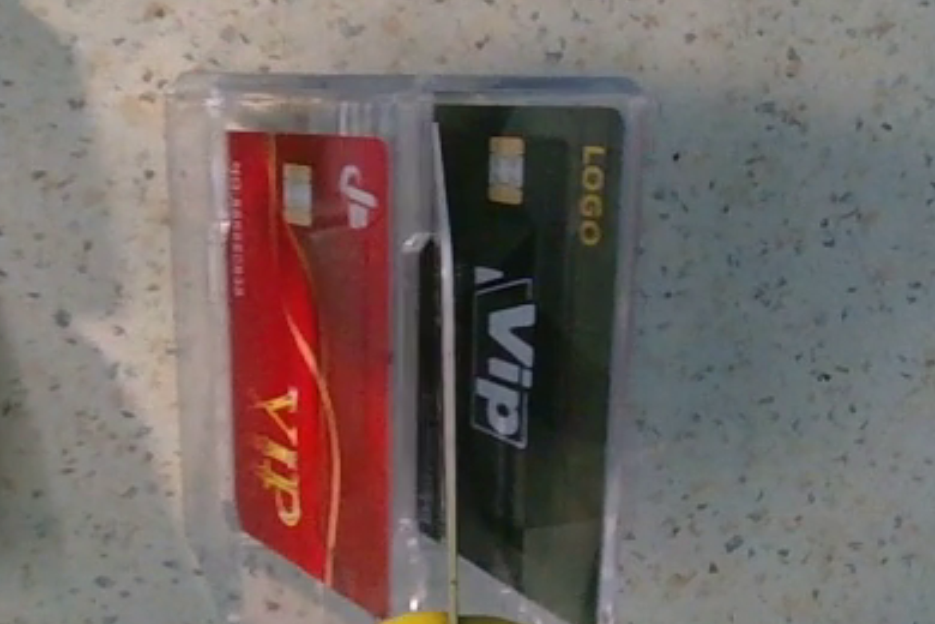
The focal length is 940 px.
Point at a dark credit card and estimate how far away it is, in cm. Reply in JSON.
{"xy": [543, 358], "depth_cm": 15.4}
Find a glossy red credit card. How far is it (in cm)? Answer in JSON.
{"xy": [310, 363], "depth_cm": 17.5}
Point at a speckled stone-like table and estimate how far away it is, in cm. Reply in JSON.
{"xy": [873, 90], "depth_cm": 20.1}
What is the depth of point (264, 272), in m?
0.182
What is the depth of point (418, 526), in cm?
16.2
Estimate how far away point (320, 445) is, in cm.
17.6
